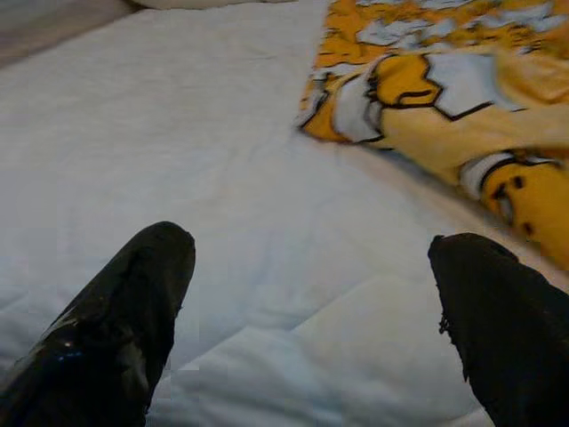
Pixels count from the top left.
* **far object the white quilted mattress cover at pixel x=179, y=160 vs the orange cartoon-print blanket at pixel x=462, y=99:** white quilted mattress cover
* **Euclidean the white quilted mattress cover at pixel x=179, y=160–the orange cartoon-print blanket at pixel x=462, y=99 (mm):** 311
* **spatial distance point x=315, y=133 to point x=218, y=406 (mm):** 305
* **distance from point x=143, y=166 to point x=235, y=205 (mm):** 149
